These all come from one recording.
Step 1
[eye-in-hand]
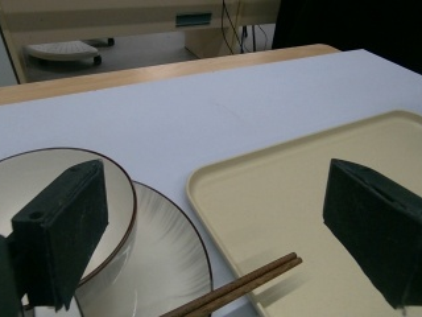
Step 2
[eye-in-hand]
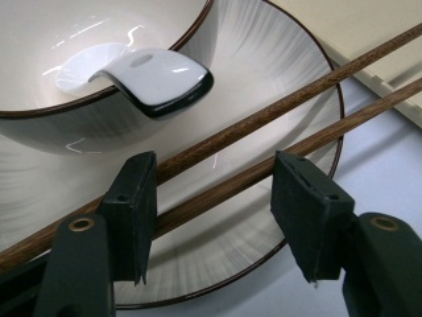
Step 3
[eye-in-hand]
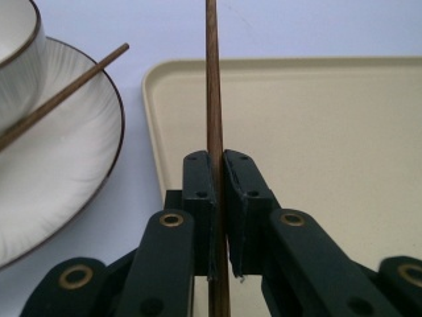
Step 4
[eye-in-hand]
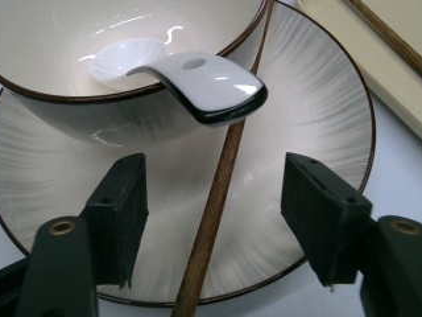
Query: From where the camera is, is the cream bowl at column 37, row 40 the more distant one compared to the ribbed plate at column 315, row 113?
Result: Nope.
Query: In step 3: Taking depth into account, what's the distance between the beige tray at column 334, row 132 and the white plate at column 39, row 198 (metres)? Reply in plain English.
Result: approx 0.218 metres
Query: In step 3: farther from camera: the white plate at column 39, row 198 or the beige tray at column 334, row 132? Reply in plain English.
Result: the beige tray
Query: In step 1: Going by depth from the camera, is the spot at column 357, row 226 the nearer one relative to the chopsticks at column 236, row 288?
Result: Yep.
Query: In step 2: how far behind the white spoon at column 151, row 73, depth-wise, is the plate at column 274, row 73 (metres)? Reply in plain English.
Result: Approximately 0.097 metres.
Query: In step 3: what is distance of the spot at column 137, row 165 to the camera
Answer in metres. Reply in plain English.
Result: Roughly 0.185 metres.
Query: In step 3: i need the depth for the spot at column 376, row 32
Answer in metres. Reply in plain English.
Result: 0.369 metres.
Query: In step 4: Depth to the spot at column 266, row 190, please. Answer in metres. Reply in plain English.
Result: It's 0.139 metres away.
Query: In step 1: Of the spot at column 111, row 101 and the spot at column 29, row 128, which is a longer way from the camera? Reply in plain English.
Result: The spot at column 111, row 101, it's more distant.
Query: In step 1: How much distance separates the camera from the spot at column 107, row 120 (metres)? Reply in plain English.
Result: 0.347 metres, roughly.
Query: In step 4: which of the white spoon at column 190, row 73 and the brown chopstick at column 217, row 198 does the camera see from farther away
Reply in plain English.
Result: The brown chopstick, it's more distant.
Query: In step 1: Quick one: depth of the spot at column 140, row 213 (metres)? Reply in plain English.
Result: That's 0.233 metres.
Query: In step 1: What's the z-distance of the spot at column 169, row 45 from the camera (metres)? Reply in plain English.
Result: Its depth is about 2.022 metres.
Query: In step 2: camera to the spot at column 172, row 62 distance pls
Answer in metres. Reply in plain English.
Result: About 0.065 metres from the camera.
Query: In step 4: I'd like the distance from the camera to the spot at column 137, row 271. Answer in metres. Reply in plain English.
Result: About 0.114 metres.
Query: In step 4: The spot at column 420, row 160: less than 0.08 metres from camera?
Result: Nope.
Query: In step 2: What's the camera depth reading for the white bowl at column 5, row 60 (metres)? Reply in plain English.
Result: 0.123 metres or so.
